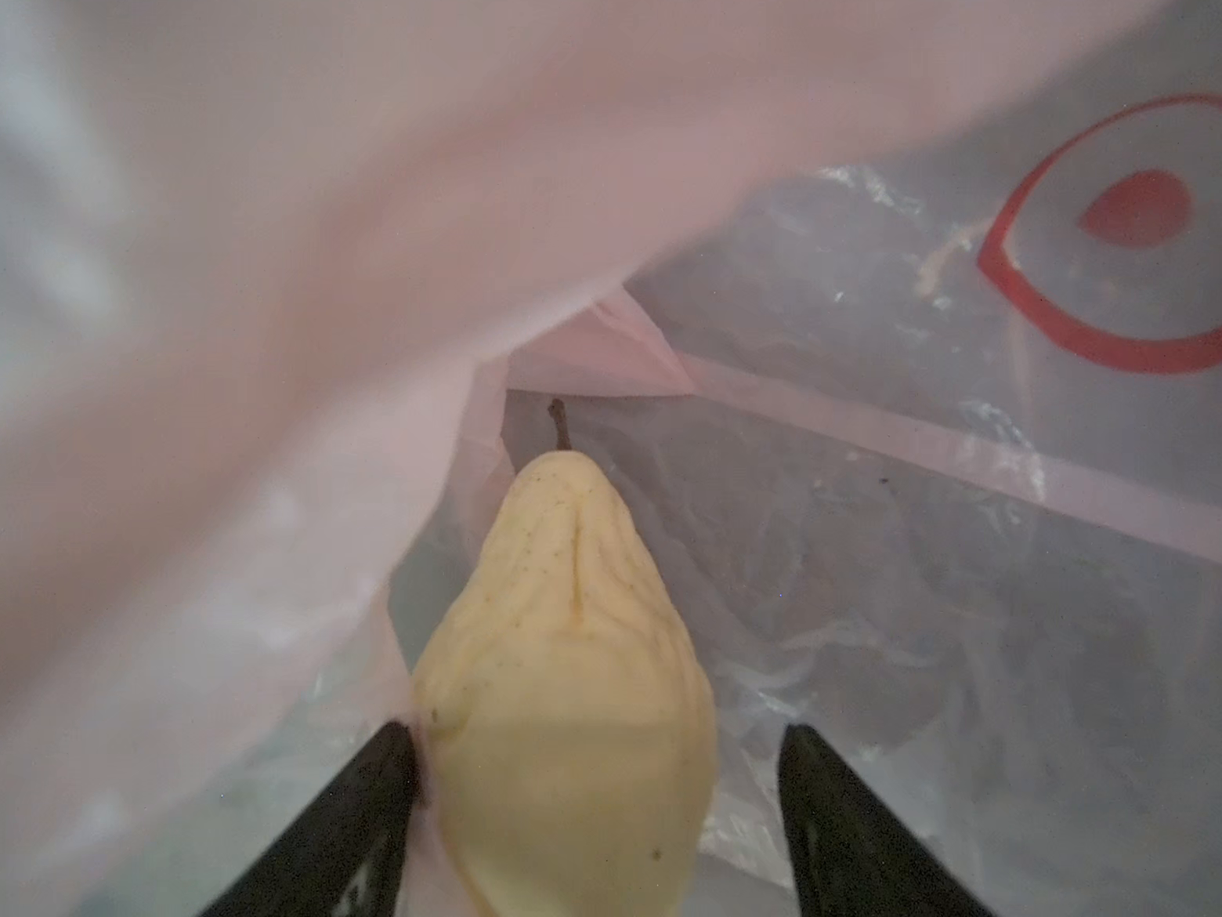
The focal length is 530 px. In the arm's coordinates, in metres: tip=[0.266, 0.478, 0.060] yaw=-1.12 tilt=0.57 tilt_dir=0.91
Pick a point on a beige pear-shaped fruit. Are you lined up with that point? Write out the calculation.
Beige pear-shaped fruit: at (574, 610)
Spot straight below the gripper: (609, 748)
Gap right in the picture ~ -0.003 m
Gap up in the picture ~ 0.026 m
Picture right, in the arm's axes = (cos(yaw), sin(yaw)) = (cos(-1.12), sin(-1.12)) = (0.436, -0.900)
Picture up, in the arm's axes = (-sin(yaw), cos(yaw)) = (0.900, 0.436)
Move = gap right * picture right + gap up * picture up = -0.003 * (0.436, -0.900) + 0.026 * (0.900, 0.436) = (0.022, 0.014) m
Goal = tip + move = (0.266, 0.478) + (0.022, 0.014) = (0.288, 0.492) m
Length of the move = sqrt(0.022**2 + 0.014**2) = 0.026 m
Lined up (within 0.02 m)? 0.026 >= 0.02, so no
